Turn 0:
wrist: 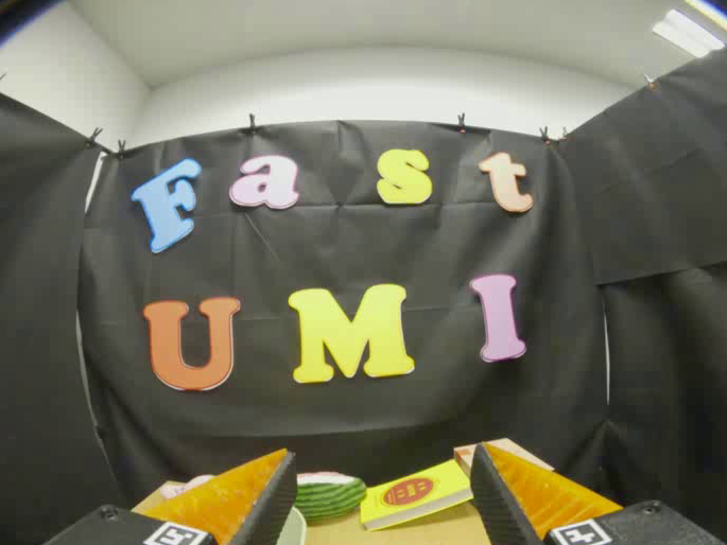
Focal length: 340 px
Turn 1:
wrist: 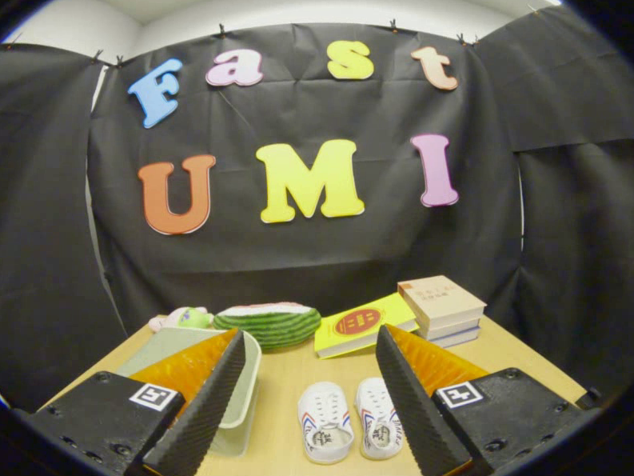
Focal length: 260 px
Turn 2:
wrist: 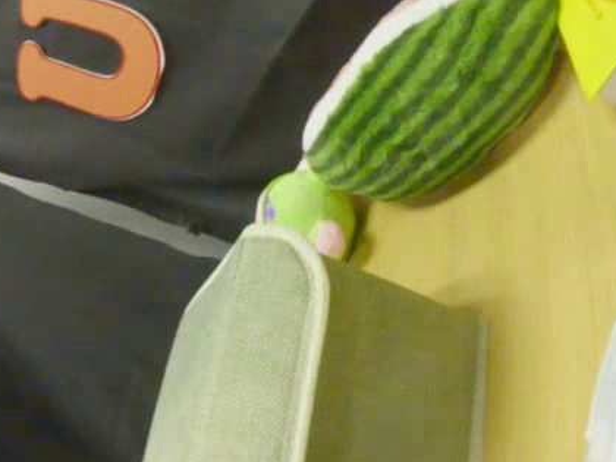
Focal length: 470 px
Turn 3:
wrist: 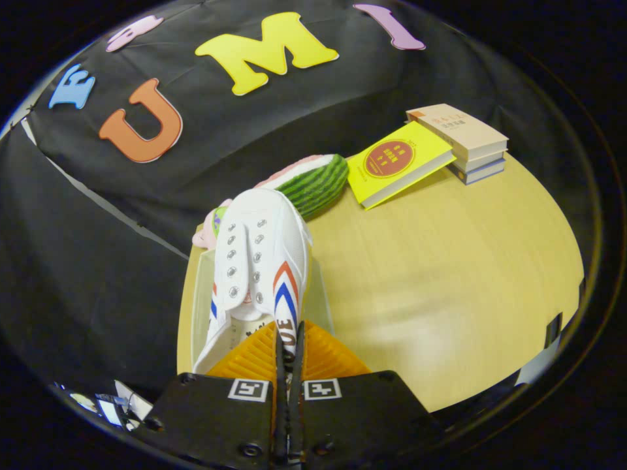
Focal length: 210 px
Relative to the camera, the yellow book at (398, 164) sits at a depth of 0.45 m.
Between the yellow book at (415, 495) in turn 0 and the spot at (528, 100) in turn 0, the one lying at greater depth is the spot at (528, 100) in turn 0.
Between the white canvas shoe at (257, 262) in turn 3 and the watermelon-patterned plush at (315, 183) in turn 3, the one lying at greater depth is the watermelon-patterned plush.
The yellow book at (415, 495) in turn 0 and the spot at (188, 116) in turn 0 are 1.91 m apart.
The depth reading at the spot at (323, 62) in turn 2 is 0.64 m.
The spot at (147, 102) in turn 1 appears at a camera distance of 0.79 m.
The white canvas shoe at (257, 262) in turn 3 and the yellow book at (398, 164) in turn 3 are 0.44 m apart.
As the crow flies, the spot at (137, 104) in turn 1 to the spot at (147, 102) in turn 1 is 0.06 m.
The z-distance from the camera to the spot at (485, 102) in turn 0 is 1.37 m.
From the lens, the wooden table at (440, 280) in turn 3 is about 0.34 m away.
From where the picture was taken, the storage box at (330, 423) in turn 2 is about 0.20 m away.
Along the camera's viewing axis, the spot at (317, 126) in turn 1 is 0.86 m out.
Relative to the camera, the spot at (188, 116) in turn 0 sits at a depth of 1.33 m.
